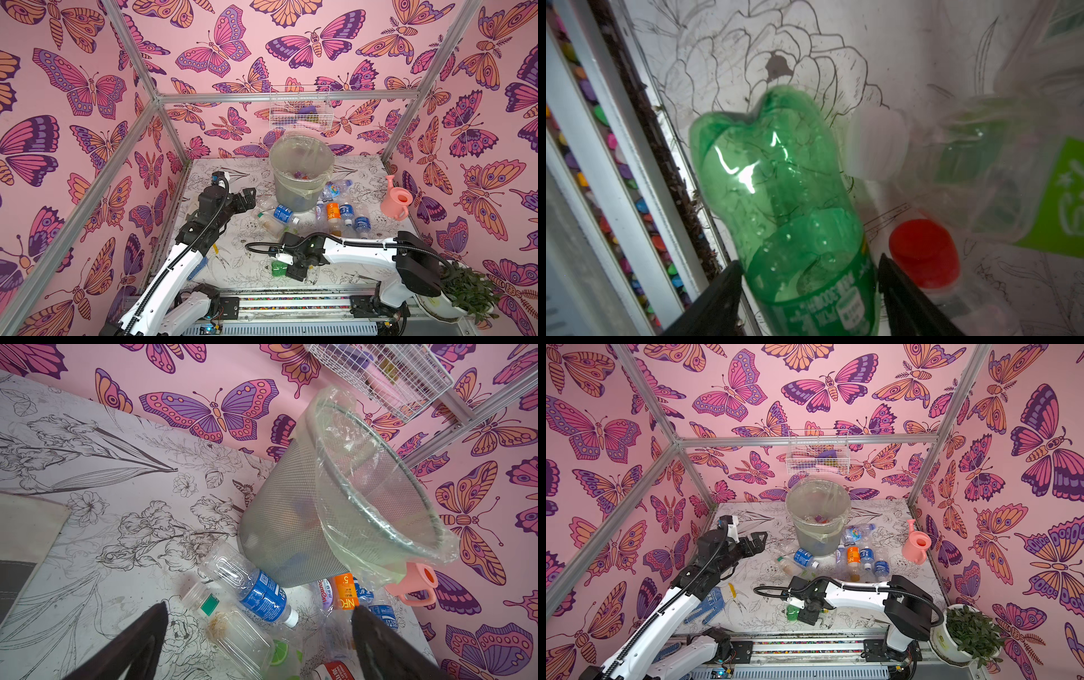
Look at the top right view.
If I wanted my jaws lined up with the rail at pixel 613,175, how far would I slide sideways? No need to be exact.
13 cm to the left
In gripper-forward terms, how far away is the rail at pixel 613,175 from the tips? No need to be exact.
4 cm
